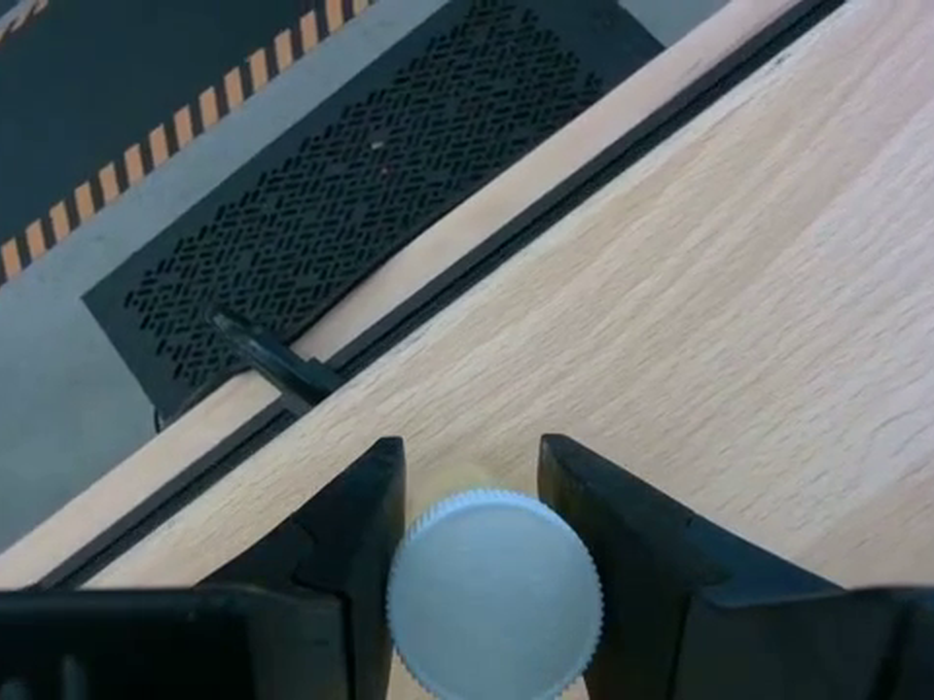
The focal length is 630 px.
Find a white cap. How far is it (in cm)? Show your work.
Location: (495, 535)
Edges: (388, 582), (600, 582)
Size in the image = 600 - 388 = 212 px
Actual size: about 2.5 cm
Depth = focal length * actual size / size in the image = 630 * 2.5 / 212 = 7.4 cm
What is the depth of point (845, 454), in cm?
13.4
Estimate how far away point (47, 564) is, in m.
0.301
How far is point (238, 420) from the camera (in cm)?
29.2
